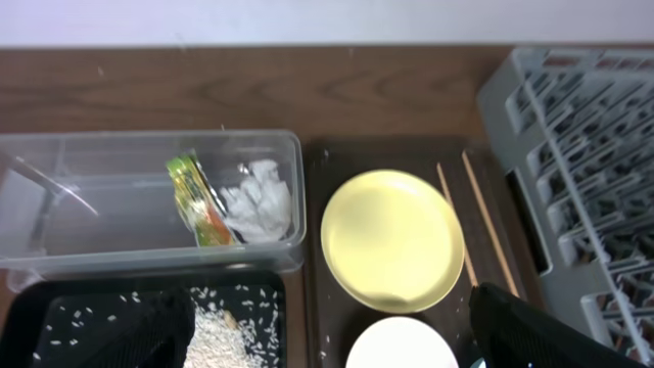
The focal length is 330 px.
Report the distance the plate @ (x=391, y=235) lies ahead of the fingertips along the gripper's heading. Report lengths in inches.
11.5 in

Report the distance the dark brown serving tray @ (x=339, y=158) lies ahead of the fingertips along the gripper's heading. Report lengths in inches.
14.7 in

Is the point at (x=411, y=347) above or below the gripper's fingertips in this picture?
Below

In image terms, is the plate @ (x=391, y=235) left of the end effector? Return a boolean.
False

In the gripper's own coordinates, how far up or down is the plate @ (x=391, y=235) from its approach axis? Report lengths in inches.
Down by 7.1 in

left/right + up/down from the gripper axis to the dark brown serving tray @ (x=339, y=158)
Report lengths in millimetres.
Right by 15 mm, down by 105 mm

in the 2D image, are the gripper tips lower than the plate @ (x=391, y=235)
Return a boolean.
True

